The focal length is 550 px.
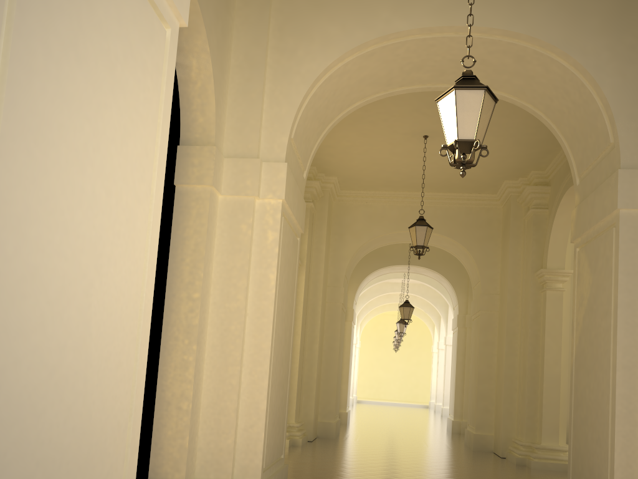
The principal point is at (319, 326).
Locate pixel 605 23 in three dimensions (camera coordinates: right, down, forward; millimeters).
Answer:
(3108, -3282, 5911)

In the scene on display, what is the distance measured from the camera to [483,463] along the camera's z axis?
11.6 m

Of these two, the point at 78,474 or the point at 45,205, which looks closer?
the point at 45,205

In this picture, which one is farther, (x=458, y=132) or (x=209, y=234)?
(x=209, y=234)

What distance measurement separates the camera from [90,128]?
7.45 feet

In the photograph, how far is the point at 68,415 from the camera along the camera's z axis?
2231 millimetres

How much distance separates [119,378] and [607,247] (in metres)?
5.42

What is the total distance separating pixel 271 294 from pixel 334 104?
2.83 metres

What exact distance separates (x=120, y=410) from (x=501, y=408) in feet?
38.4

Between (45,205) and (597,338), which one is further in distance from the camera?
(597,338)

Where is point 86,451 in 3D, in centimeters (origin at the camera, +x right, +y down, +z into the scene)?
(-102, 54, 238)

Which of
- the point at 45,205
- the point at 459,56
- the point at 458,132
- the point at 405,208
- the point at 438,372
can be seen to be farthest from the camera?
the point at 438,372

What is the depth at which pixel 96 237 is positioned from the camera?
93.3 inches

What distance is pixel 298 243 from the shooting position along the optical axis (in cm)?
736

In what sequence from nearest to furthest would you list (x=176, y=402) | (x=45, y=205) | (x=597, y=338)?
1. (x=45, y=205)
2. (x=176, y=402)
3. (x=597, y=338)

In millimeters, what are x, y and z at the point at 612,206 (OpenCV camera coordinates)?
(3129, -1282, 5811)

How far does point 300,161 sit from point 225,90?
4.51 feet

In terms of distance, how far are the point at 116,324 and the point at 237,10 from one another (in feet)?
17.2

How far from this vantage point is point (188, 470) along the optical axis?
5.68m

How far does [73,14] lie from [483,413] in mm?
13266

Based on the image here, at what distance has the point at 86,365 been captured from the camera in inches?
92.4

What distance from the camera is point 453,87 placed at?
13.9ft

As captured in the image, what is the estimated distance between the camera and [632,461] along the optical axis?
17.9 feet
